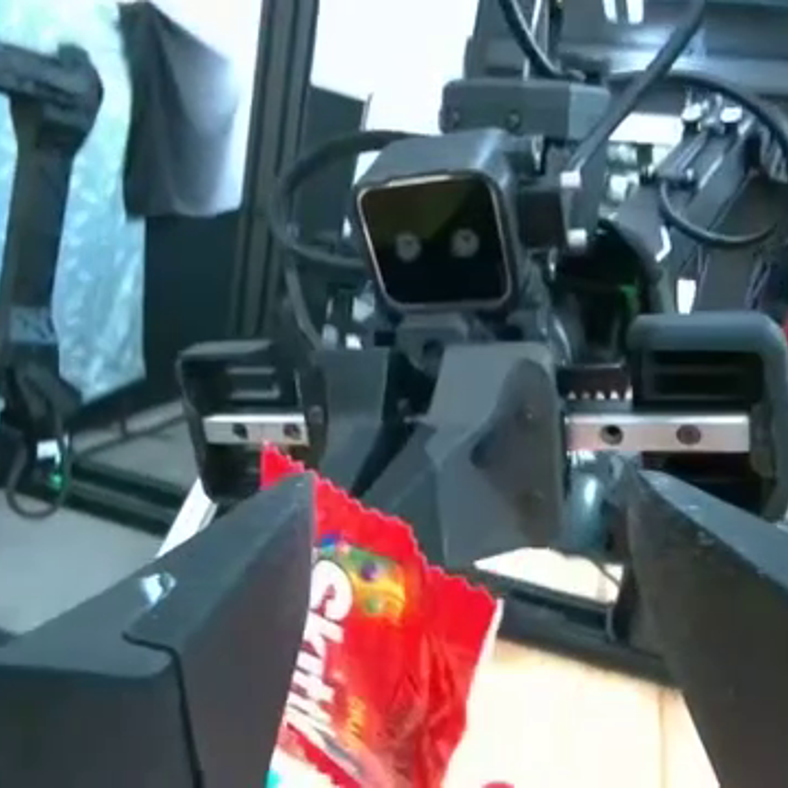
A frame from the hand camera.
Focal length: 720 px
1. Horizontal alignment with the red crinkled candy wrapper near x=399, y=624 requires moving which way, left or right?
Left
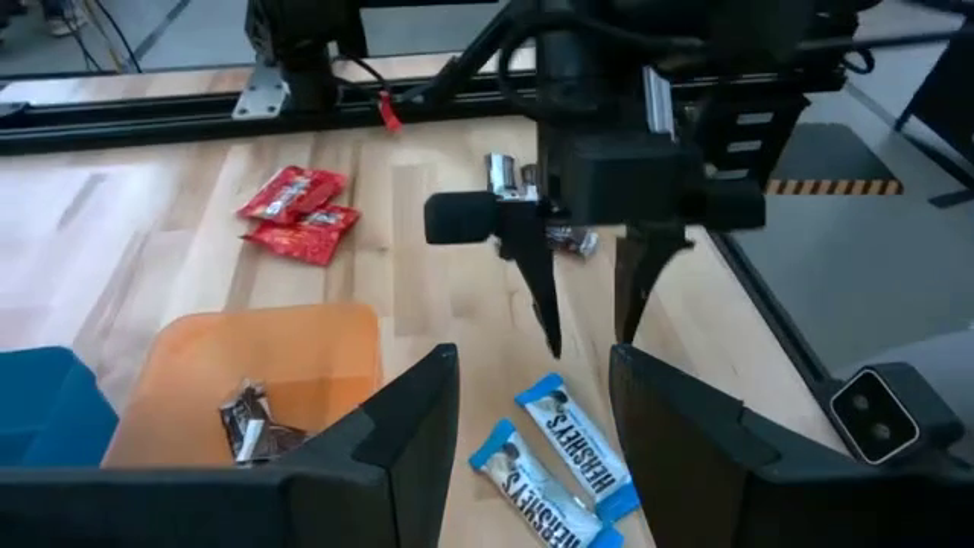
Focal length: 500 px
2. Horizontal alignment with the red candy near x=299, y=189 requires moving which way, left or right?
Left
